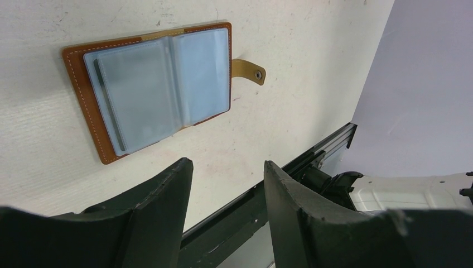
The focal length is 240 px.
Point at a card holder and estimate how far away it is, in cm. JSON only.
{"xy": [151, 78], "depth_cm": 21.1}
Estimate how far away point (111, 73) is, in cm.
18.5
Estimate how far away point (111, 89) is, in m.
0.191
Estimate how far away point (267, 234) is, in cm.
63.1
